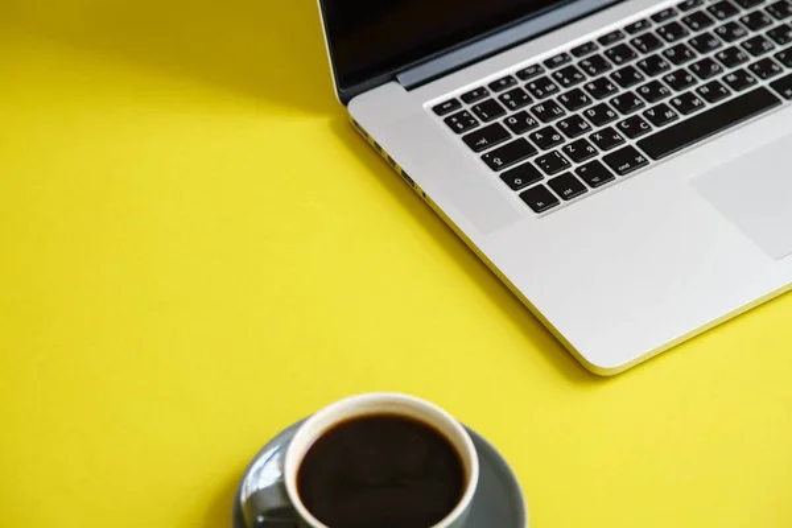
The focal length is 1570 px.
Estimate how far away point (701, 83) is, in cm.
97.7
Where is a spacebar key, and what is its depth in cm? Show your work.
Position in the image: (708, 123)
Opposite edges: (643, 151), (774, 95)
Apparent span = √((774 - 643)² + (151 - 95)²) = 142 px
Actual span ≈ 8.6 cm
Depth = focal length × actual span / apparent span = 1570 × 8.6 / 142 = 95.1 cm
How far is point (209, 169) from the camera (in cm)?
94.8
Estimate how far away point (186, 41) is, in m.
1.034
